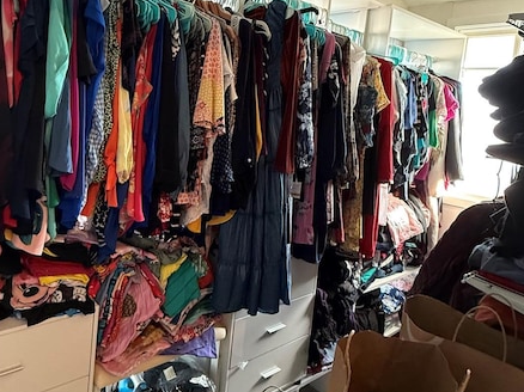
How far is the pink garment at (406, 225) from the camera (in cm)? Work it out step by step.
Endpoints: (390, 193), (417, 237)
True size ≈ 31.5 cm
Size in pixels = √((417 − 390)² + (237 − 193)²) = 52 px
Focal length ≈ 420 px
Distance from the camera = focal length × true size / size in pixels = 420 × 31.5 / 52 = 254.4 cm
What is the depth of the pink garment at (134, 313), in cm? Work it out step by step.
Endpoints: (143, 262), (103, 365)
True size ≈ 42.1 cm
Size in pixels = √((143 − 103)² + (365 − 262)²) = 110 px
Distance from the camera = focal length × true size / size in pixels = 420 × 42.1 / 110 = 160.7 cm
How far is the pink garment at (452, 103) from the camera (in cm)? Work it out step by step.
Endpoints: (444, 81), (447, 121)
True size ≈ 26.5 cm
Size in pixels = √((447 − 444)² + (121 − 81)²) = 40 px
Distance from the camera = focal length × true size / size in pixels = 420 × 26.5 / 40 = 278.2 cm
